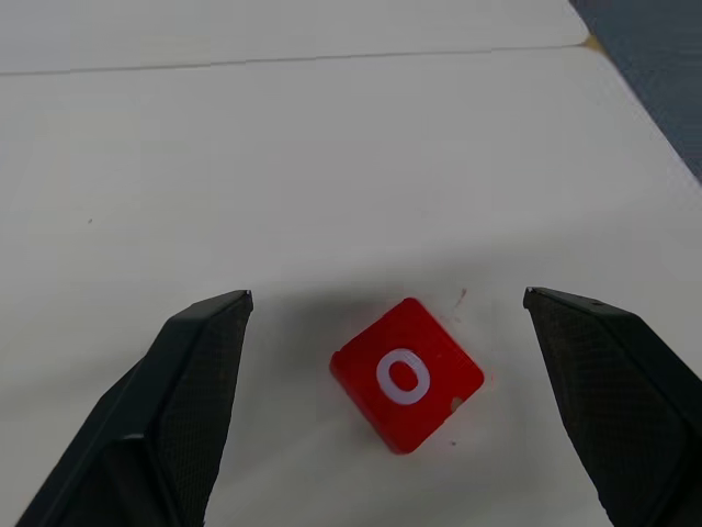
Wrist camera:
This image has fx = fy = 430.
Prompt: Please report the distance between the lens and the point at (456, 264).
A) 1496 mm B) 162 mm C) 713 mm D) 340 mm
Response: B) 162 mm

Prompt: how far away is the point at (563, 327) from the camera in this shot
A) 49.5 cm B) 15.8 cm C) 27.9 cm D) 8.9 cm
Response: D) 8.9 cm

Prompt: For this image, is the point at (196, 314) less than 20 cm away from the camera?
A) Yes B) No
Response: A) Yes

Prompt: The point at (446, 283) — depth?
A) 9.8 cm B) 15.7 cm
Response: B) 15.7 cm

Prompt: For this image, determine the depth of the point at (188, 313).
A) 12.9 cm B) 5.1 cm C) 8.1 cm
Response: C) 8.1 cm

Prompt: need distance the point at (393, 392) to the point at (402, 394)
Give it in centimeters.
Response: 0.3 cm

